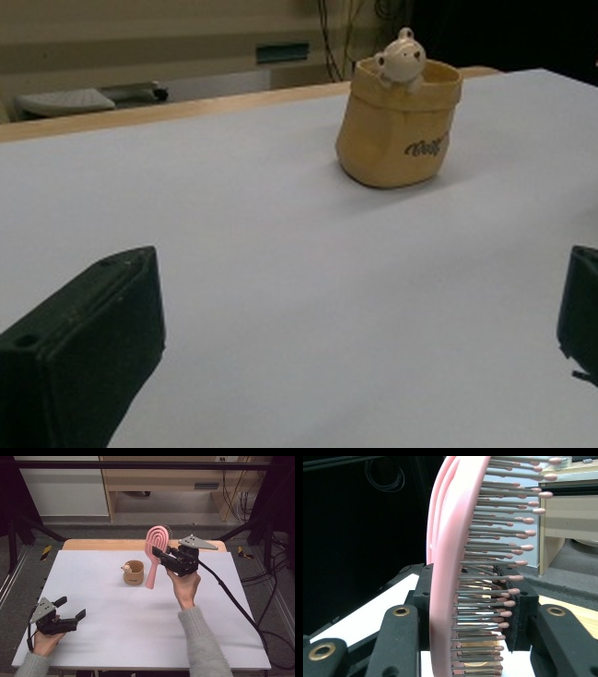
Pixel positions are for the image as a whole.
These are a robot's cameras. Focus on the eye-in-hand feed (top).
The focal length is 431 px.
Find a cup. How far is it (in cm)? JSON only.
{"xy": [398, 123], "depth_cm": 28.9}
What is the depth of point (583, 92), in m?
0.566
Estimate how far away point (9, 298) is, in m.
0.208
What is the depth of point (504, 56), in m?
1.229
